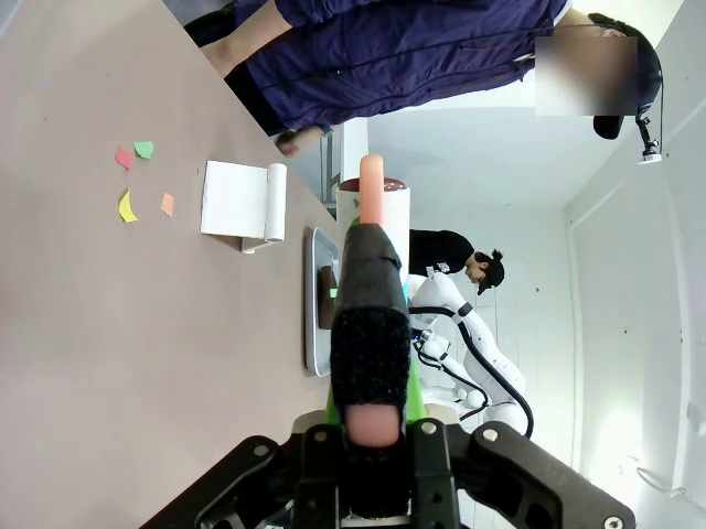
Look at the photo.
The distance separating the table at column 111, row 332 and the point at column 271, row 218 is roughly 0.9 feet.
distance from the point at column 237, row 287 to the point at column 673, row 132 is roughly 10.6 feet
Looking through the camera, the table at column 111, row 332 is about 1.0 feet away.
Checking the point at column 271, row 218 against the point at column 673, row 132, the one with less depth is the point at column 271, row 218.
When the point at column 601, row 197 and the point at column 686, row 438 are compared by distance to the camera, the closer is the point at column 686, row 438.
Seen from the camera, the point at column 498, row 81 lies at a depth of 2.5 feet.
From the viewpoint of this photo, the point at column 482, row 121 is 10.0 feet away.
